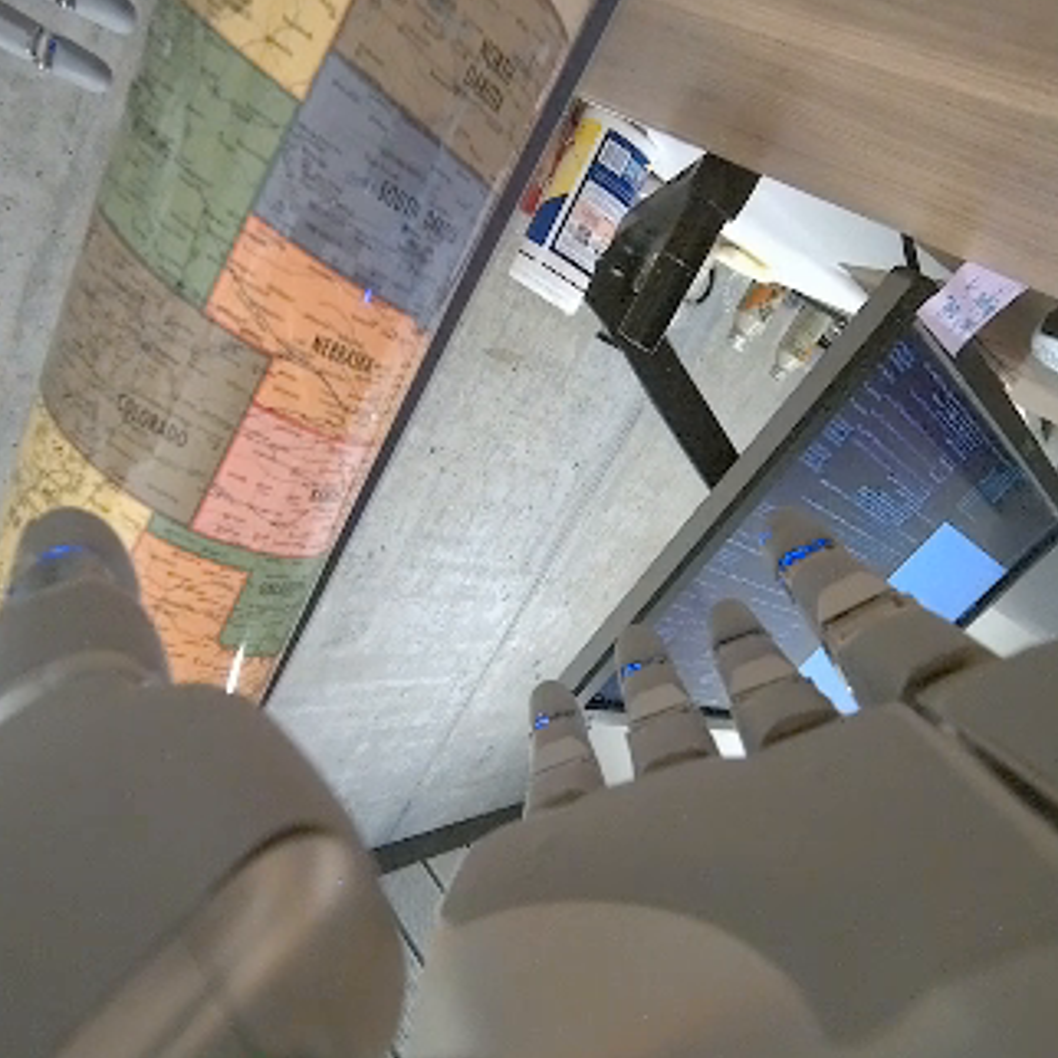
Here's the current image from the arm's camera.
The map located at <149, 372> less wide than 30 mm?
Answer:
no
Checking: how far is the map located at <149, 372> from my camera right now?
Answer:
approx. 220 mm
